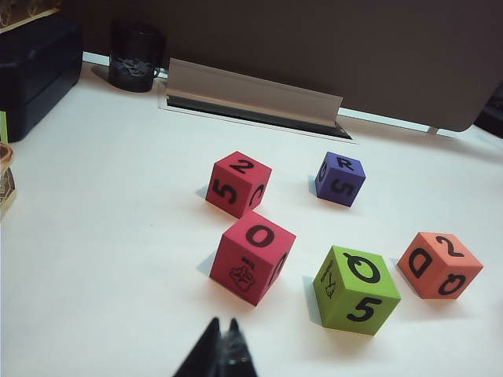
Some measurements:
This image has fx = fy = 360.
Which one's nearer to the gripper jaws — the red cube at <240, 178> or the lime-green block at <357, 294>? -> The lime-green block
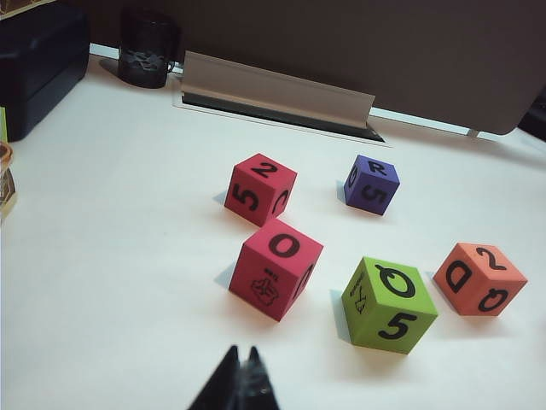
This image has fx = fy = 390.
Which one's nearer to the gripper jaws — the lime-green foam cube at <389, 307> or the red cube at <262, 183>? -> The lime-green foam cube
